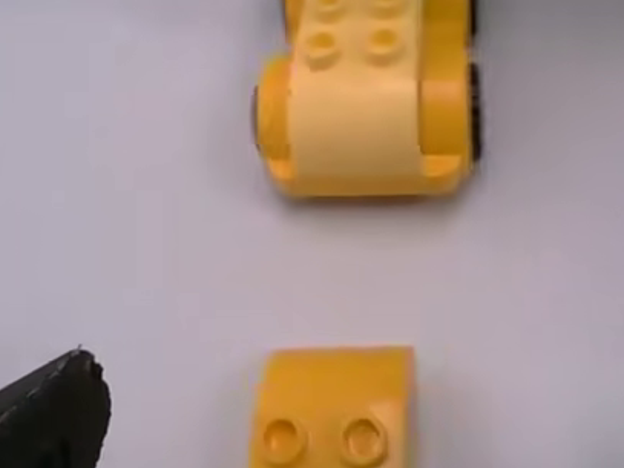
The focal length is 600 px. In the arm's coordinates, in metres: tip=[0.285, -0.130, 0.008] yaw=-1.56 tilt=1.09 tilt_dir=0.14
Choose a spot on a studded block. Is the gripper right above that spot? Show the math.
Studded block: at (328, 442)
Where the gripper would land: (406, 426)
Gap right in the image ≈ -0.015 m
Gap up in the image ≈ -0.003 m
Image right, in the arm's axes = (cos(yaw), sin(yaw)) = (cos(-1.56), sin(-1.56)) = (0.011, -1.000)
Image up, in the arm's axes = (-sin(yaw), cos(yaw)) = (1.000, 0.011)
Move = gap right × image right + gap up × image up = -0.015 × (0.011, -1.000) + (-0.003) × (1.000, 0.011) = (-0.003, 0.015) m
Target = tip + move = (0.285, -0.130) + (-0.003, 0.015) = (0.282, -0.115) m
Length of the move = √((-0.003)² + 0.015²) = 0.015 m
Lined up (within 0.02 m)? 0.015 < 0.02, so yes
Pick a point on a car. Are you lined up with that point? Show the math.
Car: at (361, 75)
Where the gripper would land: (406, 426)
Gap right in the image ≈ -0.004 m
Gap up in the image ≈ 0.075 m
Image right, in the arm's axes = (cos(yaw), sin(yaw)) = (cos(-1.56), sin(-1.56)) = (0.011, -1.000)
Image up, in the arm's axes = (-sin(yaw), cos(yaw)) = (1.000, 0.011)
Move = gap right × image right + gap up × image up = -0.004 × (0.011, -1.000) + 0.075 × (1.000, 0.011) = (0.075, 0.005) m
Target = tip + move = (0.285, -0.130) + (0.075, 0.005) = (0.360, -0.125) m
Length of the move = √(0.075² + 0.005²) = 0.075 m
Lined up (within 0.02 m)? 0.075 ≥ 0.02, so no
